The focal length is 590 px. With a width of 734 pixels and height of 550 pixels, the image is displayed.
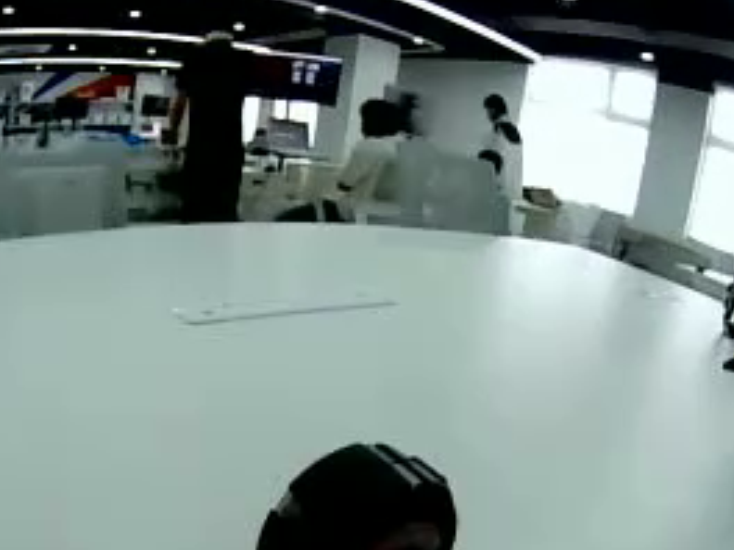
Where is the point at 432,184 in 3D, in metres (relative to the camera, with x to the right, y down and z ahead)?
(0.243, -0.349, 2.217)

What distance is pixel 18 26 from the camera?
547.3 centimetres

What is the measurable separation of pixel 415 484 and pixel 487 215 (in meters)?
2.14

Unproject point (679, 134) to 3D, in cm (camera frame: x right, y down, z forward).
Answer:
(292.7, -153.4, 501.9)

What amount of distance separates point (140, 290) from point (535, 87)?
644.4 cm

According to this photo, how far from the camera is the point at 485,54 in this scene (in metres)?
6.77

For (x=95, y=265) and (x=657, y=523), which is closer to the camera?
(x=657, y=523)

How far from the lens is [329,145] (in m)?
7.11

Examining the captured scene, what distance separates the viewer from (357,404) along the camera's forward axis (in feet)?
1.50

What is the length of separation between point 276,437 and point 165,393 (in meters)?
0.11

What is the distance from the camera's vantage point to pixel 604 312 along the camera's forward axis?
94.5 cm

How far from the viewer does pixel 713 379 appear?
0.71m

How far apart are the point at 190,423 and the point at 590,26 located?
241.19 inches

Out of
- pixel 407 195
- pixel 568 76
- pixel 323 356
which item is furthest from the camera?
pixel 568 76

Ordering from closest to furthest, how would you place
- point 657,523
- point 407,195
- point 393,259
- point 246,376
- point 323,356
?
point 657,523, point 246,376, point 323,356, point 393,259, point 407,195

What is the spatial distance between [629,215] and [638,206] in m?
0.14

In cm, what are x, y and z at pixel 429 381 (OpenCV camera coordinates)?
(5.6, 9.6, 52.4)

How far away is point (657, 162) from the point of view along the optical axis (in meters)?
5.21

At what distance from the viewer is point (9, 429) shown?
350mm

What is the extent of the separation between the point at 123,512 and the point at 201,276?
1.699ft

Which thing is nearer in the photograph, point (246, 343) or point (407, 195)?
point (246, 343)

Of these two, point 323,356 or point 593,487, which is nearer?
point 593,487

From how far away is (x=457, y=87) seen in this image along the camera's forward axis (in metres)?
7.06
